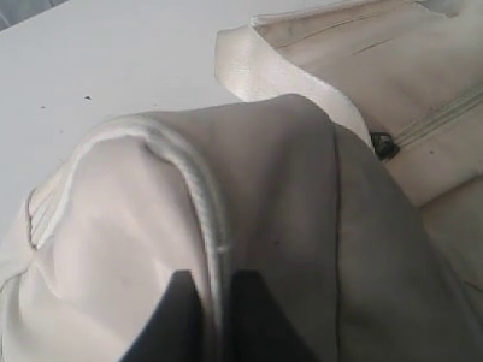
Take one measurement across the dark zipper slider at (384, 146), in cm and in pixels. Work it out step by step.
True span ≈ 1.6 cm
Opposite edges: (374, 132), (392, 157)
Apparent span = √((392 - 374)² + (157 - 132)²) = 31 px
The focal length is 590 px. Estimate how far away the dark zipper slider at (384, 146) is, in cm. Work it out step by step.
Depth = focal length × true span / apparent span = 590 × 1.6 / 31 = 30.5 cm
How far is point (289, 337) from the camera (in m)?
0.089
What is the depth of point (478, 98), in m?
0.320
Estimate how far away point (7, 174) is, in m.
0.403
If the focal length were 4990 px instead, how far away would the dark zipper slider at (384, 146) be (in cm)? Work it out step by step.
Depth = focal length × true span / apparent span = 4990 × 1.6 / 31 = 257.5 cm
